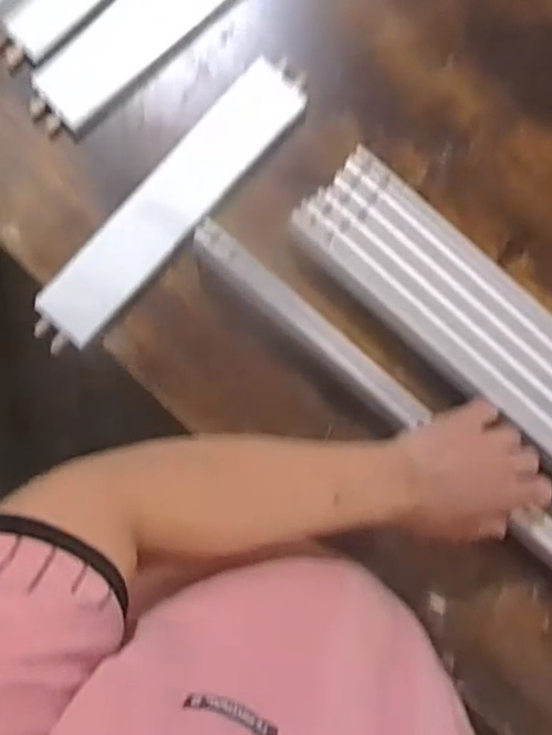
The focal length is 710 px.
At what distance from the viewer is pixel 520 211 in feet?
2.137

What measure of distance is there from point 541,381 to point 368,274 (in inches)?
6.47

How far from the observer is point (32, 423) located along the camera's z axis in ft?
5.219

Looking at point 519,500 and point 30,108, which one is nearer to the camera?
point 519,500

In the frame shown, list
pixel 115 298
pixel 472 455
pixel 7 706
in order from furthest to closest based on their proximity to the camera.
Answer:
1. pixel 115 298
2. pixel 472 455
3. pixel 7 706

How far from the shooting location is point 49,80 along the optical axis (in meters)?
0.610

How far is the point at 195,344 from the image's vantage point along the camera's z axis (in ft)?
2.034

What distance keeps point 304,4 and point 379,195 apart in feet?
0.639

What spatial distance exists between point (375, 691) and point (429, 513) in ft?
0.584

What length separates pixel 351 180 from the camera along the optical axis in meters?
0.582

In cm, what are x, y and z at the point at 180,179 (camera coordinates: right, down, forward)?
(-8.2, -16.1, 60.8)

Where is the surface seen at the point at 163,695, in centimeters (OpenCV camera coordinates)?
(-4.4, 12.6, 27.2)

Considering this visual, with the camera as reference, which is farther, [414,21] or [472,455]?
[414,21]

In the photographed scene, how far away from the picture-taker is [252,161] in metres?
0.622

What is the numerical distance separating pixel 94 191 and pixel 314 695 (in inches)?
18.48

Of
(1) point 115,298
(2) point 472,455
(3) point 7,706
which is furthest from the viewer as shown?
(1) point 115,298

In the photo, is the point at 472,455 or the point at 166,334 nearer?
the point at 472,455

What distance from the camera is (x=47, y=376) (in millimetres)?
1605

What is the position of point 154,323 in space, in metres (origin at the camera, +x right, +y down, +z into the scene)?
(-0.107, -0.039, 0.620)

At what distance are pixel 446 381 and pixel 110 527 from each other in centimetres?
33.8

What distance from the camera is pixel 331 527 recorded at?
0.469m

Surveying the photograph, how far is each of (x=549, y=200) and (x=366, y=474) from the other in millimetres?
336

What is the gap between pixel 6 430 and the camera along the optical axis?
5.097ft
